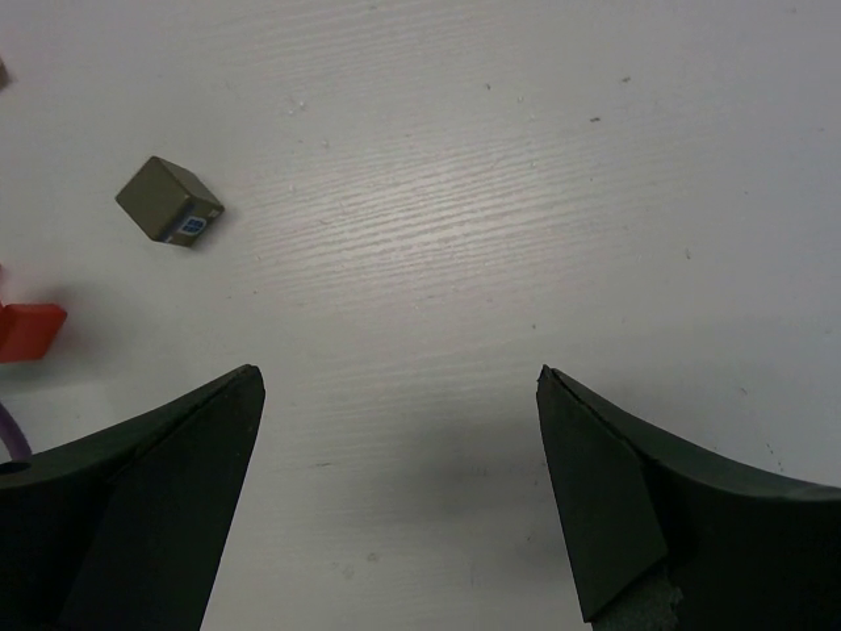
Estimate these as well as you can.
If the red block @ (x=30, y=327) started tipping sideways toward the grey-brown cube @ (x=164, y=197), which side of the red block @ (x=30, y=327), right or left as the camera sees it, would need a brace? right
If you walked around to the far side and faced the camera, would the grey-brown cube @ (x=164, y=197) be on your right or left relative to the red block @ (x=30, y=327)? left
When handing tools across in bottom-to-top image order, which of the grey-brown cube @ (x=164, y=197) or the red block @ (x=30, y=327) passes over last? the grey-brown cube
